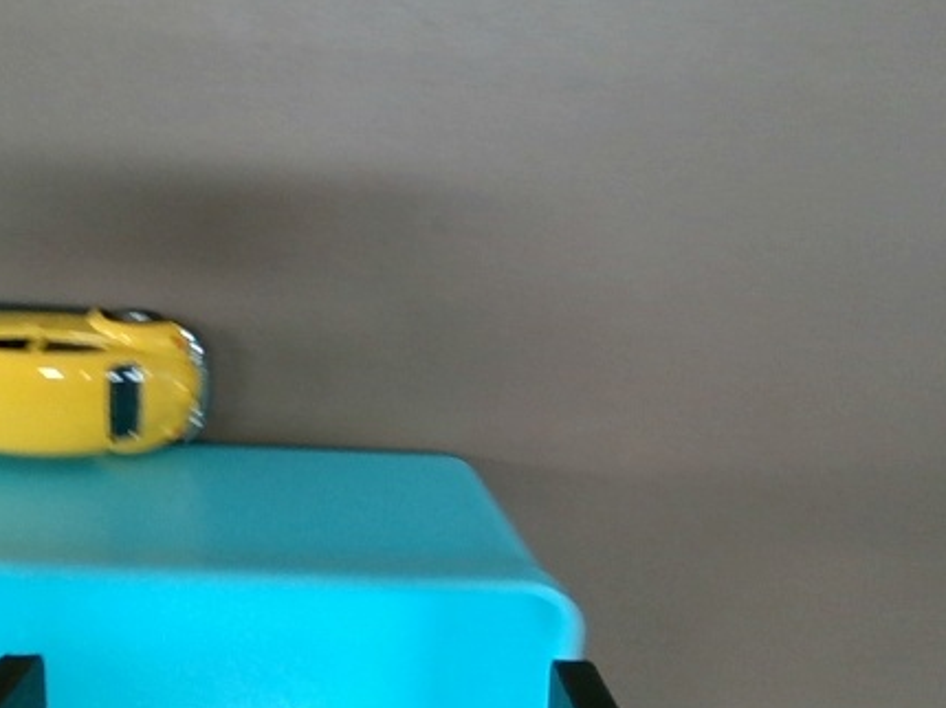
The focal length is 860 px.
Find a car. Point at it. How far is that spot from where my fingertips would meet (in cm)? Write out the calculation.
Where the fingertips would meet: pixel (301, 679), depth: about 16.4 cm
Car: pixel (36, 379), depth: about 26.3 cm
Forward = object depth - fingertip depth = 26.3 - 16.4 = 9.9 cm
Right of the fingertips: about -8.8 cm
Down from the fingertips: about -5.5 cm
Straight-line distance = sqrt(forward^2 + right^2 + down^2) = sqrt(9.9^2 + (-8.8)^2 + (-5.5)^2) = 14.3 cm
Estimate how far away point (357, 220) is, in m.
0.287
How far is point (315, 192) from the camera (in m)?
0.283
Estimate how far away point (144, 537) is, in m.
0.234
